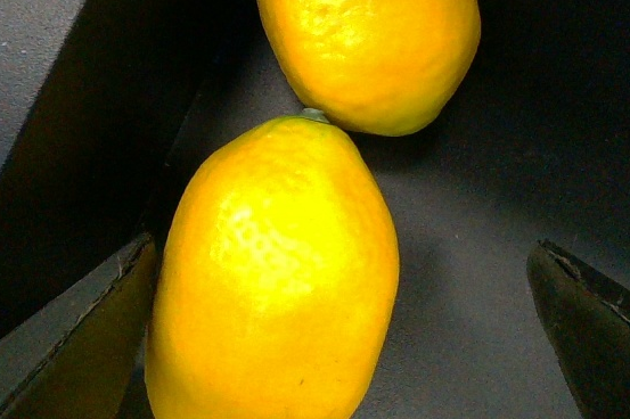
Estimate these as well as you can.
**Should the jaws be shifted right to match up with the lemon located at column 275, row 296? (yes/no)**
no

